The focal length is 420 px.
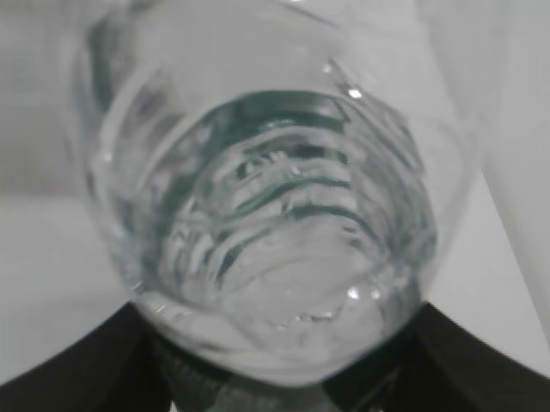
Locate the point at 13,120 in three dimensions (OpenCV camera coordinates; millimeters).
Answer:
(-126, -33, 203)

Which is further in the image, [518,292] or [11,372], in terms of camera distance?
[518,292]

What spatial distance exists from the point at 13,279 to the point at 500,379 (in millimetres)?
185

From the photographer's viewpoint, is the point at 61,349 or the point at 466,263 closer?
the point at 61,349

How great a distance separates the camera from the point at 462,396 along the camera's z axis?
0.203ft

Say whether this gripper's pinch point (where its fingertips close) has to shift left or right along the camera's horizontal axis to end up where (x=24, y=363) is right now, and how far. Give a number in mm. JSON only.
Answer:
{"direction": "left", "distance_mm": 100}

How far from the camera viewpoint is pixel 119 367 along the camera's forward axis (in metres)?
0.069

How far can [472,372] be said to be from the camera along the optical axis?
69mm

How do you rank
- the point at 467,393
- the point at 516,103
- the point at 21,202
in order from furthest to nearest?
the point at 516,103 > the point at 21,202 > the point at 467,393

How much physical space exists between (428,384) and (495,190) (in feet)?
1.209

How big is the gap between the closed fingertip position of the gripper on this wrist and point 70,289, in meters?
0.115

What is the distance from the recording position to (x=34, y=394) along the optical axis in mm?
61

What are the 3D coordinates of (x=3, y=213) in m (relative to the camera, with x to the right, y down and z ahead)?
(-0.120, 0.010, 0.186)

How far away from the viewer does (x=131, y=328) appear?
8.3 centimetres

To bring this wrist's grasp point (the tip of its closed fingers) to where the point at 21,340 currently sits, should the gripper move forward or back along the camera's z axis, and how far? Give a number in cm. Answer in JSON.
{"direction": "forward", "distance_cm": 5.2}

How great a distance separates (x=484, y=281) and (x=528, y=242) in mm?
63

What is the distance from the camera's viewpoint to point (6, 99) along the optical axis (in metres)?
0.205

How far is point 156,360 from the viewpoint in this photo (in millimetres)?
88

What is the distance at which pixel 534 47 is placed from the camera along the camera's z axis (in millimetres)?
360

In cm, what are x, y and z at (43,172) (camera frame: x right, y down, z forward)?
(-11.1, -0.8, 20.1)

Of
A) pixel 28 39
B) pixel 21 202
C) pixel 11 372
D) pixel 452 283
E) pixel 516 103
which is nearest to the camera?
pixel 11 372

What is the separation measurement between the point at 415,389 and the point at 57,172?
187mm

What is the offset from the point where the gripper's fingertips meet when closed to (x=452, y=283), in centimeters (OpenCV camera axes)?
(13.7, 4.7, 20.7)

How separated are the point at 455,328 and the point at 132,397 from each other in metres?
0.062

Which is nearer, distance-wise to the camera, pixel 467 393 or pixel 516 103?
pixel 467 393

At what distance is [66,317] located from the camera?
0.608ft

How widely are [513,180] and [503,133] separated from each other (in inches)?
1.73
